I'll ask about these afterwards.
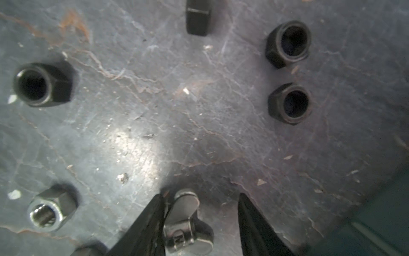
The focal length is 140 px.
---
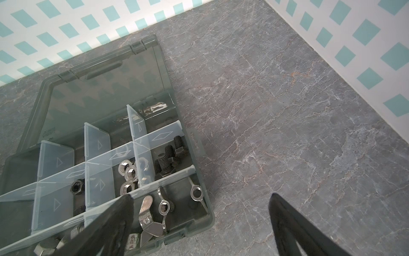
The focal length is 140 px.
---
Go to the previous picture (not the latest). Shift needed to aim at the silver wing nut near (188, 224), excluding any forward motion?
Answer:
Aligning the claw with the silver wing nut near (188, 224) in the gripper frame takes 0.7 cm left and 0.8 cm down.
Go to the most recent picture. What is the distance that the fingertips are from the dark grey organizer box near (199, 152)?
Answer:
Distance from the fingertips to the dark grey organizer box near (199, 152): 15.2 cm.
